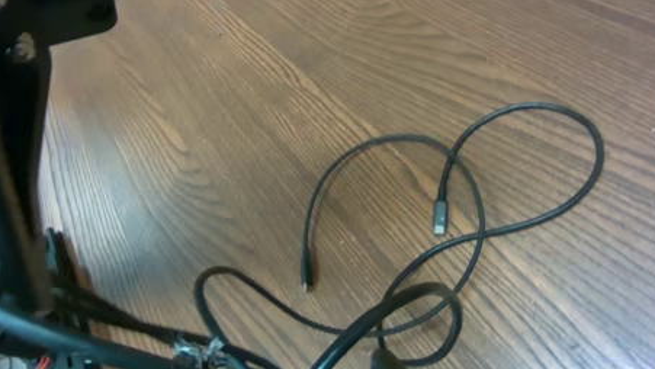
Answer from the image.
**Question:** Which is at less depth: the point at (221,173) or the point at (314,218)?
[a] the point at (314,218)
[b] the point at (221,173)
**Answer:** [a] the point at (314,218)

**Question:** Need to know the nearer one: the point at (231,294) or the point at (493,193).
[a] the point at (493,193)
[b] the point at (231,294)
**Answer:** [a] the point at (493,193)

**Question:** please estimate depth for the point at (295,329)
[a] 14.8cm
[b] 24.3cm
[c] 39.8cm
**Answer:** [c] 39.8cm

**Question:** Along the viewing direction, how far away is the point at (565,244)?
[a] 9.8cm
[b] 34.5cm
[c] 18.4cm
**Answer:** [b] 34.5cm

